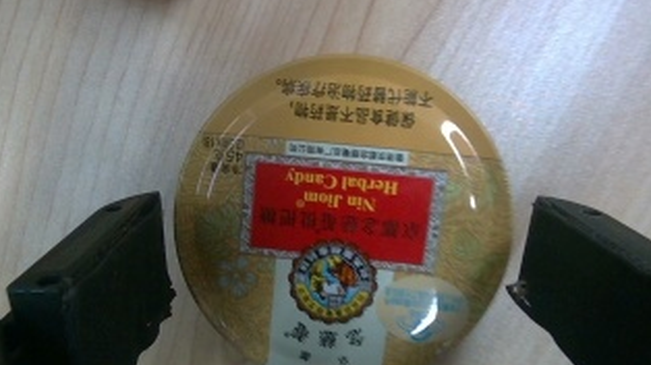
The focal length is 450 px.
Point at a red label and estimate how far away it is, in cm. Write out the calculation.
Location: (316, 204)
Opposite edges: (252, 201), (427, 220)
Size in the image = √((427 - 252)² + (220 - 201)²) = 176 px
Real size ≈ 3.6 cm
Depth = focal length · real size / size in the image = 450 · 3.6 / 176 = 9.2 cm
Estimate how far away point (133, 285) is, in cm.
8.2
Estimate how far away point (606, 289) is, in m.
0.072
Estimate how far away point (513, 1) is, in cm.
10.6
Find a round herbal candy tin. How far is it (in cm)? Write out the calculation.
Location: (343, 202)
Opposite edges: (175, 221), (508, 221)
Size in the image = 508 - 175 = 333 px
Real size ≈ 7.0 cm
Depth = focal length · real size / size in the image = 450 · 7.0 / 333 = 9.5 cm
